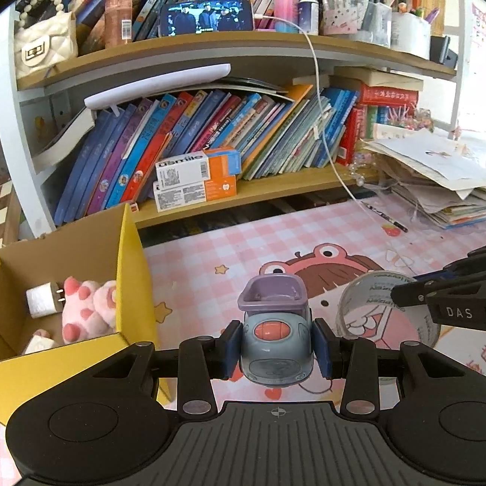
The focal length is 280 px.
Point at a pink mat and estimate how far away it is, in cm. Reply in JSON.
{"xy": [241, 255], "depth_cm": 42.0}
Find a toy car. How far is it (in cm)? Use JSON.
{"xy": [276, 338], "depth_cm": 12.6}
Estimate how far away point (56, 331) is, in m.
0.28
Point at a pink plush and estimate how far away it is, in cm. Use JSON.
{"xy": [88, 310], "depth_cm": 23.8}
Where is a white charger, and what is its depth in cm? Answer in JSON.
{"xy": [42, 302], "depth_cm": 28.2}
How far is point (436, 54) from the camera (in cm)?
43.5
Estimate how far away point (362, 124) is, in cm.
59.7
